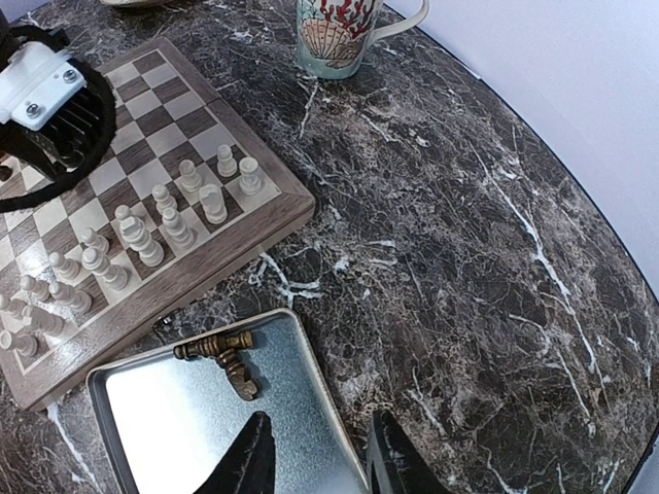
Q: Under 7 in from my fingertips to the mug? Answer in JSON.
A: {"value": false}
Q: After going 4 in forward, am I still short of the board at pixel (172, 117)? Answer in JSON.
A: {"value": true}
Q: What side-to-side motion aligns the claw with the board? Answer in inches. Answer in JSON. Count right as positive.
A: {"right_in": -5.4}
